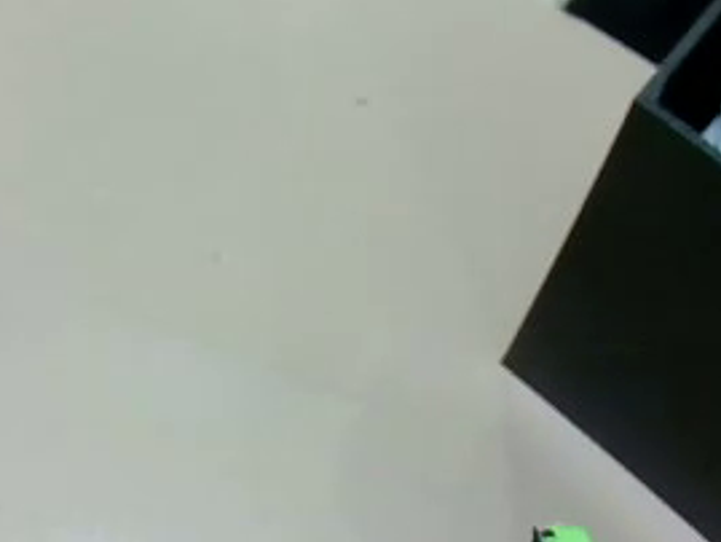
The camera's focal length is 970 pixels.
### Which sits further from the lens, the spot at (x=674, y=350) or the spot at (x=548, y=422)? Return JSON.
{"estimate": "spot at (x=548, y=422)"}

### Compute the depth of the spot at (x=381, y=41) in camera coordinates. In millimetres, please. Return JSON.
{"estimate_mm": 392}

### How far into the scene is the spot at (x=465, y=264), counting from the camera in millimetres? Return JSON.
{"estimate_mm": 347}

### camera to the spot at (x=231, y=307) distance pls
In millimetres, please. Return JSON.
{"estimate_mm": 331}

